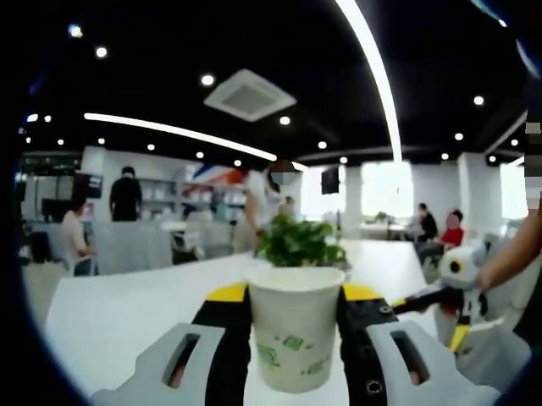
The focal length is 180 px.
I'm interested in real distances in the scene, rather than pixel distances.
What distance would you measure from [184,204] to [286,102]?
403.2 cm

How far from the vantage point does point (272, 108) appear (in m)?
2.27

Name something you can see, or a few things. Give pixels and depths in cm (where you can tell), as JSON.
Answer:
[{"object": "white table", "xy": [127, 313]}, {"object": "white paper cup", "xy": [295, 334], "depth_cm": 8.5}, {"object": "potted plant", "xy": [298, 241], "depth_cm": 67.9}]

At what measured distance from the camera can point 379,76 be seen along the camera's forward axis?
1.40 m

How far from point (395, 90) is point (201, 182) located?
5444 millimetres

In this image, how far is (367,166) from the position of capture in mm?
5208

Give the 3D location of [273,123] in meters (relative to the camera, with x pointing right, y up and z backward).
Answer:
(-0.360, 1.861, -3.669)

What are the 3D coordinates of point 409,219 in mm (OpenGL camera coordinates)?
(3504, -328, -4435)

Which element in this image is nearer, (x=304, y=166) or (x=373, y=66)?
(x=373, y=66)

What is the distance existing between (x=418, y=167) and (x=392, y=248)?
4.45m

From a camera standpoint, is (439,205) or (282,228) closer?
(282,228)

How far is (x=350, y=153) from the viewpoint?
187.02 inches

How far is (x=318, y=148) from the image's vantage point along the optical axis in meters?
5.03

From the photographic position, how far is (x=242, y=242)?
1.44 m

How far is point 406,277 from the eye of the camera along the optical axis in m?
0.72

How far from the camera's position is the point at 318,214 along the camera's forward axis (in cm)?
594.2

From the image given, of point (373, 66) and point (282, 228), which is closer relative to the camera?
point (282, 228)

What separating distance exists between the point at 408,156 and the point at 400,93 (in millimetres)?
3046
